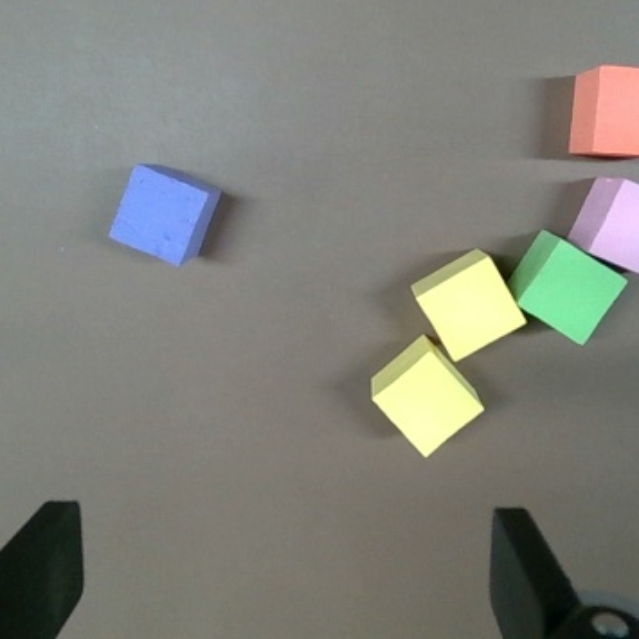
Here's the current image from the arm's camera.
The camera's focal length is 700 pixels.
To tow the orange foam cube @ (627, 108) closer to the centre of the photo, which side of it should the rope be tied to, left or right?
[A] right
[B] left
[B]
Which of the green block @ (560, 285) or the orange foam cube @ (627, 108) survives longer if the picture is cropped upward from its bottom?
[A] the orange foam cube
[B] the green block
[A]
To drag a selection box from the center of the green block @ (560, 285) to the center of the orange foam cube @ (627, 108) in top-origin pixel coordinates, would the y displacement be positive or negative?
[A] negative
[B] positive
[A]
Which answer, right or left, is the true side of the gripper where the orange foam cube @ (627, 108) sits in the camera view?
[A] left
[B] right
[B]
